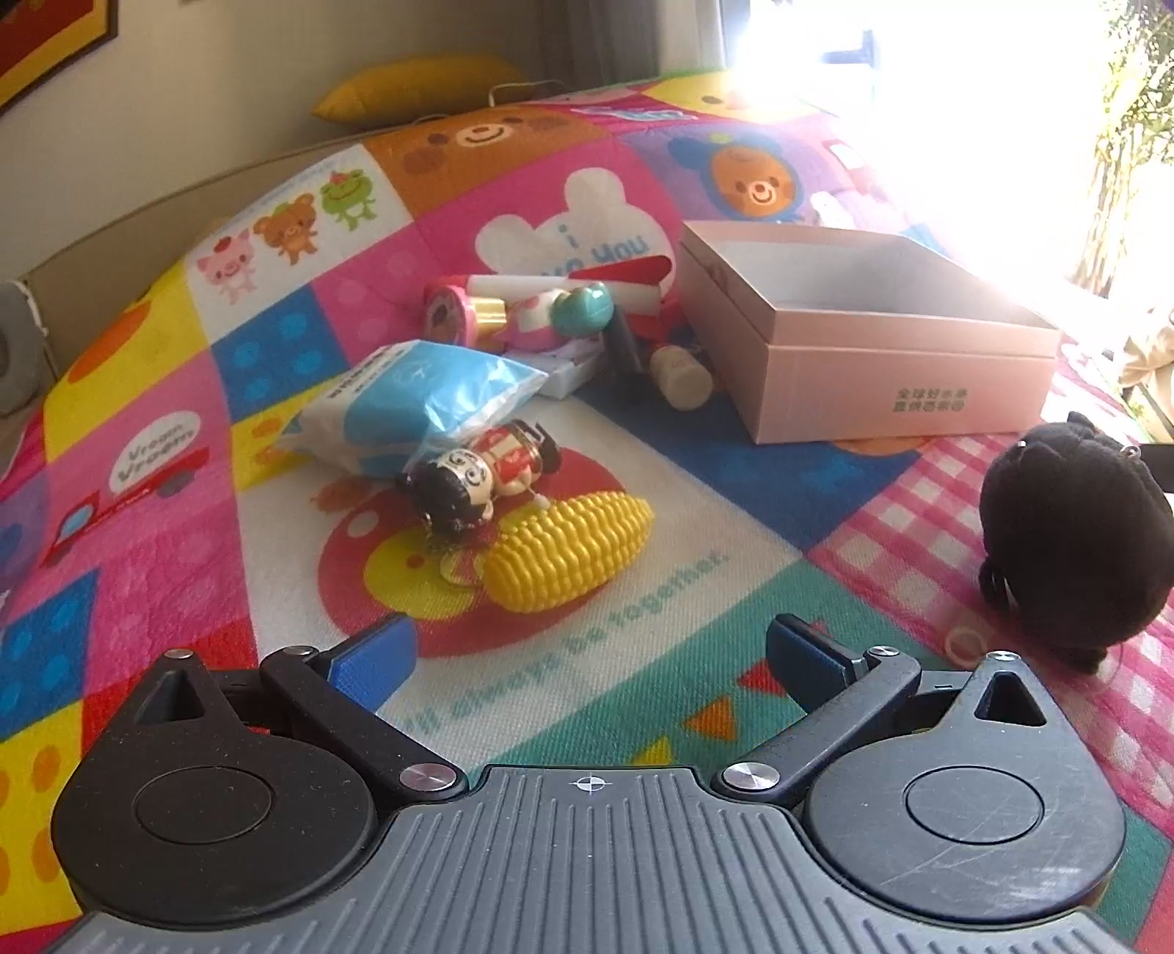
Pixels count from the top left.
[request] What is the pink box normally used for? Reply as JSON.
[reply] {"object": "pink box", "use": "storing or packaging items"}
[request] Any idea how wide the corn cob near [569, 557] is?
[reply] Roughly 3.0 cm
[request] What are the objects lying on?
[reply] A colourful, cartoon-patterned blanket
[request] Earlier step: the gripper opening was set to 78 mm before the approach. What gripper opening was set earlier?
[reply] The gripper opening was set to 78 mm.
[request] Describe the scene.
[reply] A two-jawed gripper faces a bright patterned blanket with assorted items on it, including a yellow toy corn, a small figurine, a blue-and-white packet and an open pink box. A black plush toy sits on the right, and strong light comes in from the upper right. A yellow cushion lies at the back near the wall.
